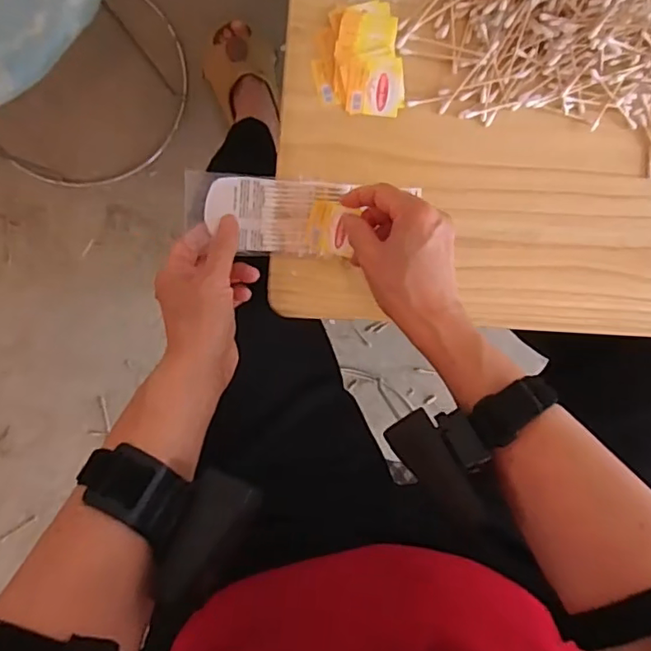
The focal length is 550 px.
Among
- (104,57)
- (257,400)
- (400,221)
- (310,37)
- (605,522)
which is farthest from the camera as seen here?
(104,57)

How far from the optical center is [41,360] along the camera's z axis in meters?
0.924

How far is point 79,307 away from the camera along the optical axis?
0.924 metres

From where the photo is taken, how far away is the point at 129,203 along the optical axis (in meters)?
0.902

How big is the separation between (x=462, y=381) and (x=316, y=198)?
193 millimetres

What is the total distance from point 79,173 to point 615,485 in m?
0.856

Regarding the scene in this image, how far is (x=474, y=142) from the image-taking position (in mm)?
440

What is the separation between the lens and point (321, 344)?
0.546 m

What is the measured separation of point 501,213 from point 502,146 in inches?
2.21

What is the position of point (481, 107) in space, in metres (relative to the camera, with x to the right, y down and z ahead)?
(0.129, -0.181, 0.434)

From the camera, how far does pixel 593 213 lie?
0.458 meters

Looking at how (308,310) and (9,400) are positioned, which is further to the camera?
(9,400)

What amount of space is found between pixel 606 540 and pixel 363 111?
335mm

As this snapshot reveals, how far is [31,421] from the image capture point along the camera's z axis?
0.942 meters

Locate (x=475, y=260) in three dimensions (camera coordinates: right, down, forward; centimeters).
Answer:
(12.6, -5.6, 45.2)

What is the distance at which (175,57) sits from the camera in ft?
2.807

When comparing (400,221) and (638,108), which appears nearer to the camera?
(400,221)

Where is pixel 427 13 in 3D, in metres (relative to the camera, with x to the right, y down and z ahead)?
(0.083, -0.253, 0.418)

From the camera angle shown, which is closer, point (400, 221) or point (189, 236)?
point (400, 221)

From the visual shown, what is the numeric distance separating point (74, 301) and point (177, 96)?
14.77 inches

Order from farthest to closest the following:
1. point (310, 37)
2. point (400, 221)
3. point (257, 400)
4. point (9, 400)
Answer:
point (9, 400)
point (257, 400)
point (310, 37)
point (400, 221)

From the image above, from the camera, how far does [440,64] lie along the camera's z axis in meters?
0.427

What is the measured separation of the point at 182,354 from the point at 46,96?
0.681 metres
